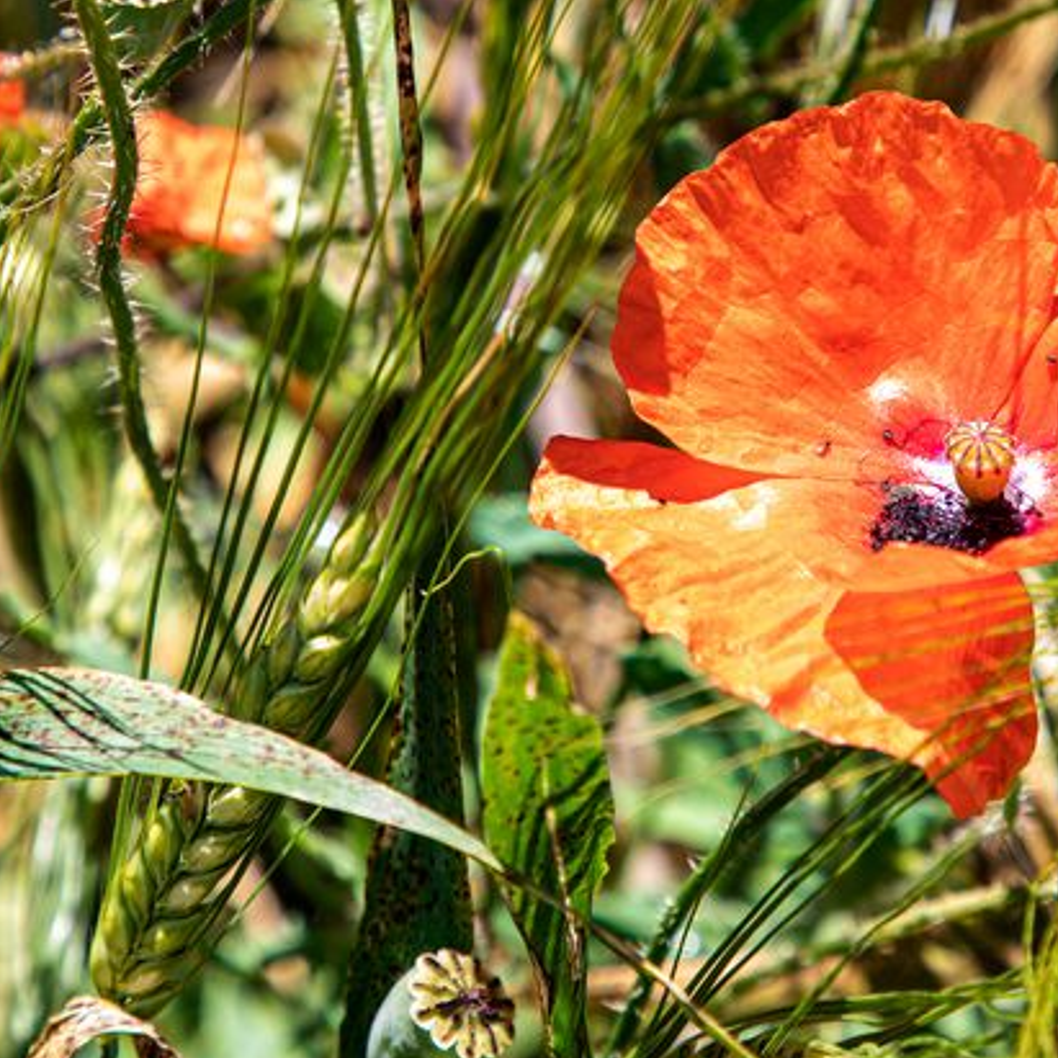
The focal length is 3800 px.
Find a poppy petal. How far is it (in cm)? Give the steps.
Pixel: (809, 608)
Edges: (547, 459), (1030, 732)
Size in the image = √((1030 − 547)² + (732 − 459)²) = 555 px
Actual size ≈ 4.9 cm
Distance from the camera = focal length × actual size / size in the image = 3800 × 4.9 / 555 = 33.5 cm
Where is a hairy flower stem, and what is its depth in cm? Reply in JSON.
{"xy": [111, 258], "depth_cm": 34.3}
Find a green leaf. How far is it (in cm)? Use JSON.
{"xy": [117, 747], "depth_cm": 32.1}
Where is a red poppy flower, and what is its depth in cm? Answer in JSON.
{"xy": [956, 426], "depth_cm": 37.1}
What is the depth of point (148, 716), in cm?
32.6
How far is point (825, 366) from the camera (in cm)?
37.1
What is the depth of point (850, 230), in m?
0.366
